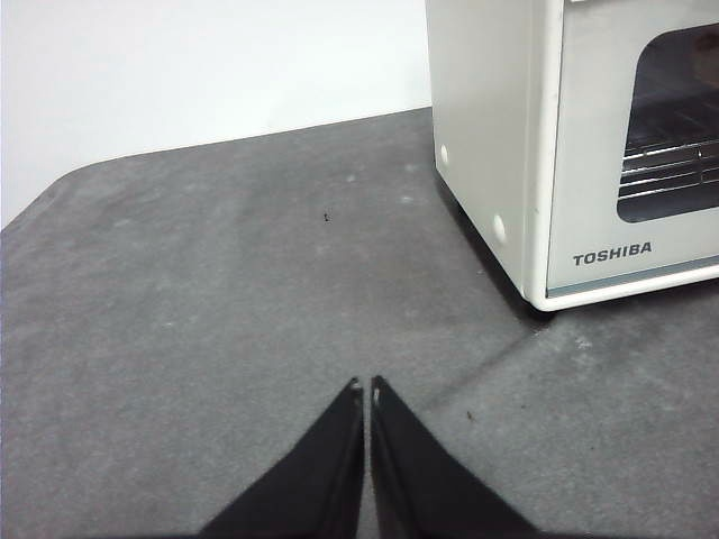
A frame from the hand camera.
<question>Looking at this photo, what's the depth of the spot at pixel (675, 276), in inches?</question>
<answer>~10.8 in.</answer>
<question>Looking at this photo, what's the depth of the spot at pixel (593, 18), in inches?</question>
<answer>~7.7 in.</answer>
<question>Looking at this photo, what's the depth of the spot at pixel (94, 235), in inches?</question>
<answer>~19.8 in.</answer>
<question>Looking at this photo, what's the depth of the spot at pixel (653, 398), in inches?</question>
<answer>~9.9 in.</answer>
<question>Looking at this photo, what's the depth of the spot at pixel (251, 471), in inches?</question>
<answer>~9.7 in.</answer>
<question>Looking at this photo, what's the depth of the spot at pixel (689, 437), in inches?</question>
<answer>~9.0 in.</answer>
